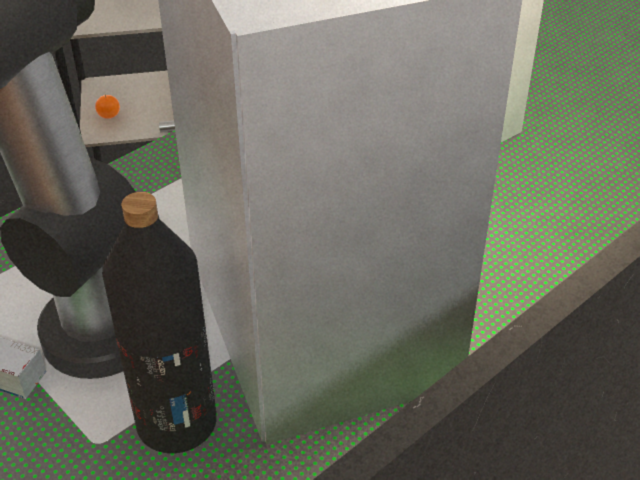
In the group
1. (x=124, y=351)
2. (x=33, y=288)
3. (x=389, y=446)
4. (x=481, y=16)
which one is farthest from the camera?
(x=33, y=288)

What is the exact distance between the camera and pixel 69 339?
1.092m

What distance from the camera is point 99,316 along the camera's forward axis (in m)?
1.067

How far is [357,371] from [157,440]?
0.727 feet

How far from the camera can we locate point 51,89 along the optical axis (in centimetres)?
90.6

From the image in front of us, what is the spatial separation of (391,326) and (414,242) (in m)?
0.111

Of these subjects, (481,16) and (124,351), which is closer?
(481,16)

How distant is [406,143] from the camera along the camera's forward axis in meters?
0.817

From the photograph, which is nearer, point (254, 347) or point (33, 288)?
point (254, 347)

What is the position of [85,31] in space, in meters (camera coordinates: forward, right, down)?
(2.214, -0.540, -0.480)

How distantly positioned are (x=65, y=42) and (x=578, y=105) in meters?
0.858

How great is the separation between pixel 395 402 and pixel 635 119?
670 millimetres

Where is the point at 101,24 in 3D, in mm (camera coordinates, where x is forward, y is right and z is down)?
(2237, -508, -501)

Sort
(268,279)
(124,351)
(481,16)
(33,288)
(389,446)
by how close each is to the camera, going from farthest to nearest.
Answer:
(33,288) > (124,351) > (268,279) > (481,16) > (389,446)

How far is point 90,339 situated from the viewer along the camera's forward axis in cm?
108.8

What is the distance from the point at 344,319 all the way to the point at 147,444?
26.5 centimetres

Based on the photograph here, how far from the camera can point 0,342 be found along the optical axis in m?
1.083

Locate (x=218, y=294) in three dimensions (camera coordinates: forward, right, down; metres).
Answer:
(1.085, -0.114, 0.061)

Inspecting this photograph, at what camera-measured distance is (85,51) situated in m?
3.324

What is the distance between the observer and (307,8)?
72.2cm

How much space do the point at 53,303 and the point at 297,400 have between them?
0.335 m

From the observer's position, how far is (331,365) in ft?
3.209

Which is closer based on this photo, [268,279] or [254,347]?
[268,279]
